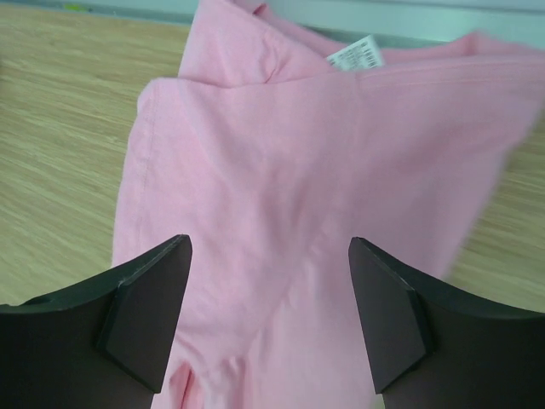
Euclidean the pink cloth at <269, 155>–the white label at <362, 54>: 86 millimetres
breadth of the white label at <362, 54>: 25 millimetres
